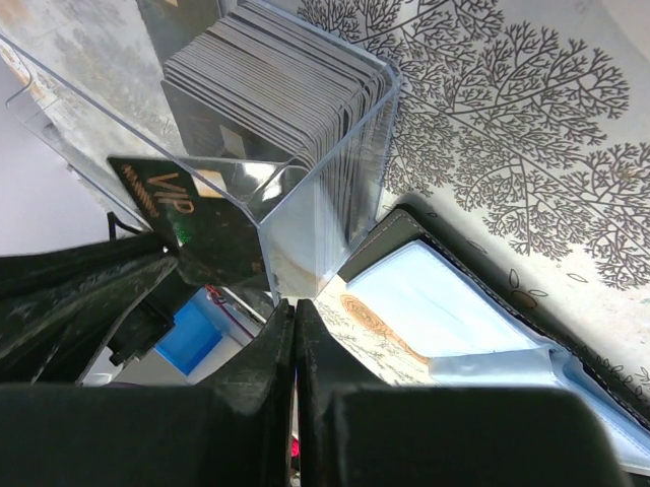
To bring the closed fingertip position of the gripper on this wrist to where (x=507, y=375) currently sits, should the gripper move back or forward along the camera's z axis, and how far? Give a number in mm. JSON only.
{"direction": "forward", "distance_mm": 46}

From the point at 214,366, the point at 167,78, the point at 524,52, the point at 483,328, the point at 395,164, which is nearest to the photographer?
the point at 524,52

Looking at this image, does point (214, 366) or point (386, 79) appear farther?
point (214, 366)

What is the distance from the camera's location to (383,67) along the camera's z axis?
0.13 metres

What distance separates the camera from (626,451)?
17.7 centimetres

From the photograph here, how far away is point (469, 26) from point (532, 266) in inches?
3.24

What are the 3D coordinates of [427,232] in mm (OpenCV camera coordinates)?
(37, -4, 165)

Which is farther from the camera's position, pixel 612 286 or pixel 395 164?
pixel 395 164

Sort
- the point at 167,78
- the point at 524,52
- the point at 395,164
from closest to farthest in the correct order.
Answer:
the point at 524,52 → the point at 167,78 → the point at 395,164

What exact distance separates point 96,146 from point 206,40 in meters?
0.39

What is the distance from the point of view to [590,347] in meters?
0.16

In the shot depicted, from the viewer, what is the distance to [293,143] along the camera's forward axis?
11.1 centimetres

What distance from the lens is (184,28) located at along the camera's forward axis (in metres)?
0.18

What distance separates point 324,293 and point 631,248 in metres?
0.21

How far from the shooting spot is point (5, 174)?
60.3 cm

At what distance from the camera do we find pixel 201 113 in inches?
4.75

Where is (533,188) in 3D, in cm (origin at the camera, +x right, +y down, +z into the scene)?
(5.8, -1.5, 12.6)

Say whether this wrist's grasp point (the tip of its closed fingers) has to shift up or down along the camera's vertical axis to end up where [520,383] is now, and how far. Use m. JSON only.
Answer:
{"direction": "down", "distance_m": 0.039}

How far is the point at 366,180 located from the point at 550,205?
57mm

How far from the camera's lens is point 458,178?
14.2cm

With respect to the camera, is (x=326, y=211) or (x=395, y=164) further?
(x=395, y=164)

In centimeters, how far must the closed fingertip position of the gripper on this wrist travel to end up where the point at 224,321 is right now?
68.5

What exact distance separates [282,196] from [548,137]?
0.221ft

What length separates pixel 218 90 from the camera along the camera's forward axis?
0.391ft

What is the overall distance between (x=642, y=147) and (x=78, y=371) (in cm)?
18.1

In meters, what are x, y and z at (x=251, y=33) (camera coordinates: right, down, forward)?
(-0.022, -0.062, 0.128)

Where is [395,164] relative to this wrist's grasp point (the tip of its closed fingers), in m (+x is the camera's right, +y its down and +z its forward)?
(0.035, -0.048, 0.009)
